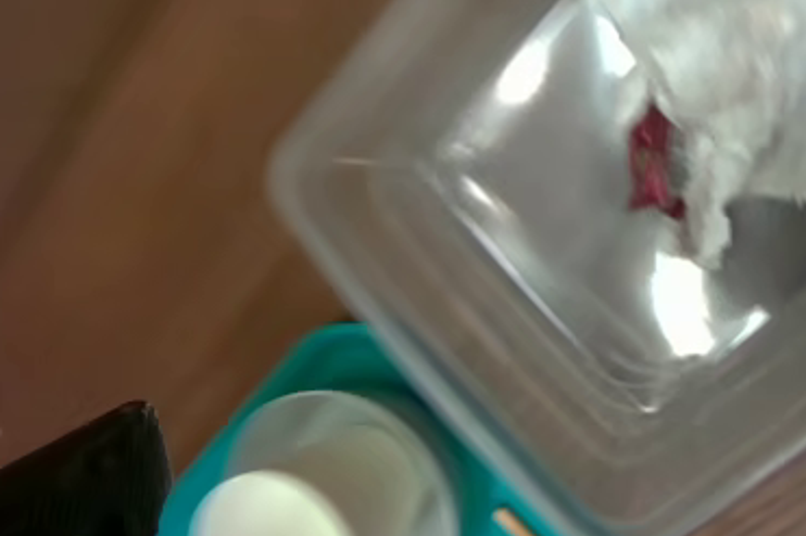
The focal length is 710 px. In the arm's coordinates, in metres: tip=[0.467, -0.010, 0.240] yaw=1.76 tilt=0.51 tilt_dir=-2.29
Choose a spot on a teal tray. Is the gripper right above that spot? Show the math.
Teal tray: pixel (339, 363)
Spot straight below the gripper: (672, 250)
Error right in the picture ≈ -0.172 m
Error up in the picture ≈ -0.069 m
Picture right, in the arm's axes = (cos(yaw), sin(yaw)) = (cos(1.76), sin(1.76)) = (-0.188, 0.982)
Picture up, in the arm's axes = (-sin(yaw), cos(yaw)) = (-0.982, -0.188)
Move = error right × picture right + error up × picture up = -0.172 × (-0.188, 0.982) + (-0.069) × (-0.982, -0.188) = (0.100, -0.156) m
Target = tip + move = (0.467, -0.010) + (0.100, -0.156) = (0.567, -0.166) m
Length of the move = √(0.100² + (-0.156)²) = 0.185 m
Lined up (within 0.02 m)? 0.185 ≥ 0.02, so no
